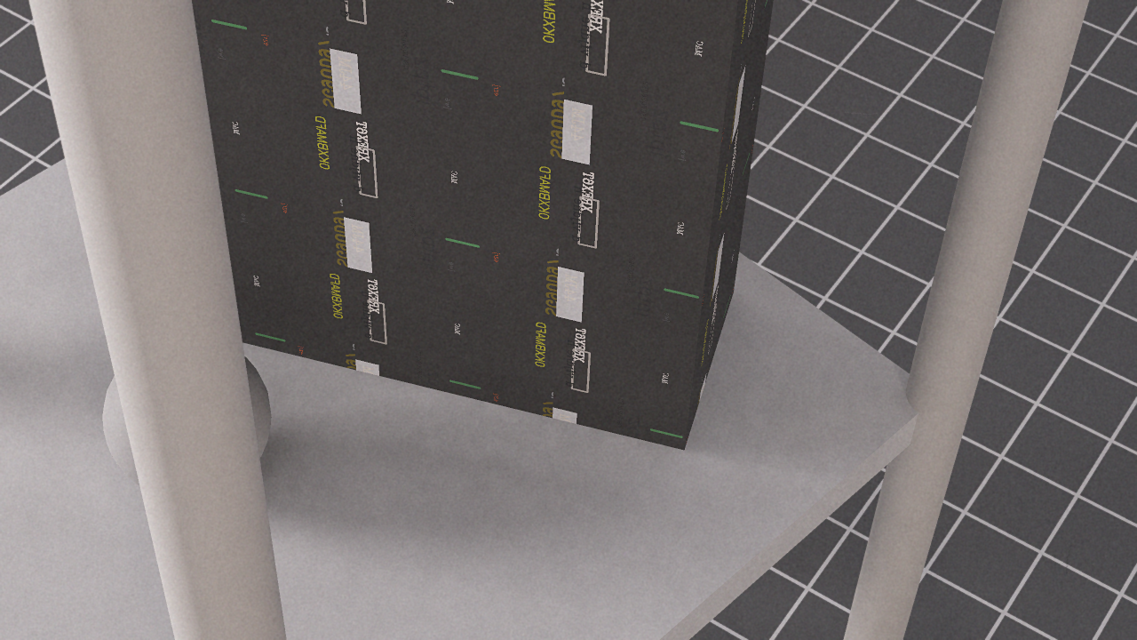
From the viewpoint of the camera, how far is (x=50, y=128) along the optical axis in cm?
108.9

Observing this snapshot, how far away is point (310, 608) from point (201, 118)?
277 millimetres

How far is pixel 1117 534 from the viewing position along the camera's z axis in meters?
0.933

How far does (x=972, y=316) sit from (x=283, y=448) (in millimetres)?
186

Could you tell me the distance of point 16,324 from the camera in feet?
1.848

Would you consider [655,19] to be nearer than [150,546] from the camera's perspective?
Yes

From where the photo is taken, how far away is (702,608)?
51.2 cm

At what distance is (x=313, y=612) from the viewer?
50.4cm

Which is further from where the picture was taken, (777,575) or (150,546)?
(777,575)

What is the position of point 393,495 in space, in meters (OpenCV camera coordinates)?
(-0.046, 0.046, 0.528)

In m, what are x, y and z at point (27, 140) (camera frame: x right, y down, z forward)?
(-0.294, -0.098, 1.083)

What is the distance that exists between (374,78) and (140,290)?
0.704ft

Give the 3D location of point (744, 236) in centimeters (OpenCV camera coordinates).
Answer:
(9.3, -4.4, 105.1)

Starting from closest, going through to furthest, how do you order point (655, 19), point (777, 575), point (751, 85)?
1. point (655, 19)
2. point (751, 85)
3. point (777, 575)

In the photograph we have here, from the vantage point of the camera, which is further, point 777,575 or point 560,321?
point 777,575

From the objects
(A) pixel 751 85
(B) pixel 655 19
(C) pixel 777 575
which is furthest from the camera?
(C) pixel 777 575

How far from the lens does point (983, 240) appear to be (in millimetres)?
495

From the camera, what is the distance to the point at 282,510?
0.524 meters

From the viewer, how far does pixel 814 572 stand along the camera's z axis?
3.001 feet

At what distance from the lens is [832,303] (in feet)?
3.354

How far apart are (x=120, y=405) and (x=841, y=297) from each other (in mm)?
583

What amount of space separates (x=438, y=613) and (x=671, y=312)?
0.096 m

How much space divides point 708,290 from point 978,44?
70.1 cm
